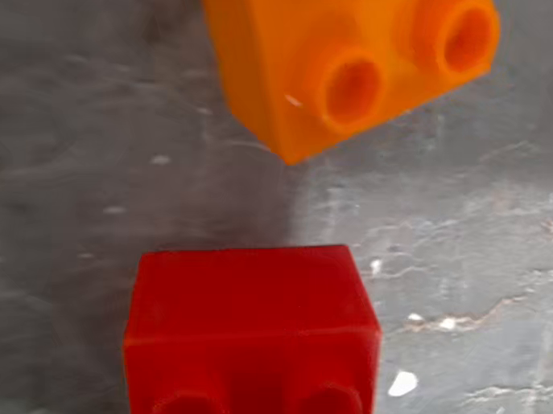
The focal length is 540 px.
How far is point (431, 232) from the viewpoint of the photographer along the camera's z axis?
0.11m

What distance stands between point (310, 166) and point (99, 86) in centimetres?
3.7

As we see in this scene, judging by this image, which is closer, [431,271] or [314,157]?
[314,157]

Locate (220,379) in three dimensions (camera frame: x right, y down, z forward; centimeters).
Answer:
(-0.7, 2.0, 7.0)

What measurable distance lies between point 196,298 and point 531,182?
8.3cm

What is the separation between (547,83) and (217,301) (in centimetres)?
7.9

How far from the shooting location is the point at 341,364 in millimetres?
72

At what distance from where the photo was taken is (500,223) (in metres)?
0.12

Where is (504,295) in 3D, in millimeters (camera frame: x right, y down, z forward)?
(55, 20, 135)

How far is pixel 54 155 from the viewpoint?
0.07 metres

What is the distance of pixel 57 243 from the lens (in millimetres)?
75

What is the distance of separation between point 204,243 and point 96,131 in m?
0.03

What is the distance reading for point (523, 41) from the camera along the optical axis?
100 millimetres

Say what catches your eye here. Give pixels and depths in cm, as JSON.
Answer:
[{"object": "small red brick", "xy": [250, 338], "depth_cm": 6.9}]

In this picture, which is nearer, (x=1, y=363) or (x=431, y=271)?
(x=1, y=363)

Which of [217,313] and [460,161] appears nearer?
[217,313]

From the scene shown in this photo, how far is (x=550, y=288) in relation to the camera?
0.475 ft

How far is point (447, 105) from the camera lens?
0.10 m
